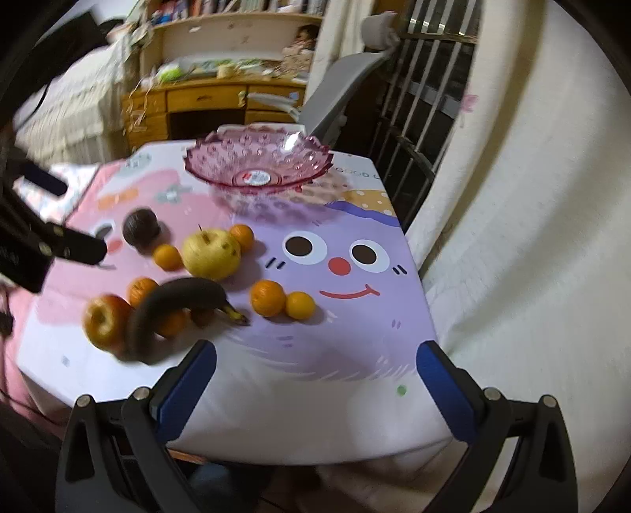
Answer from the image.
Which is the more distant of the point at (480, 177) and the point at (222, 212)? point at (222, 212)
Pick the nearer of the point at (435, 139) and the point at (203, 108). point at (435, 139)
Determine whether the point at (396, 90) is located at a distance greater than 100 cm from the camera. No.
In this picture, how far from the camera is the point at (220, 105)? [centimetres] Leave out the unit. 102.0
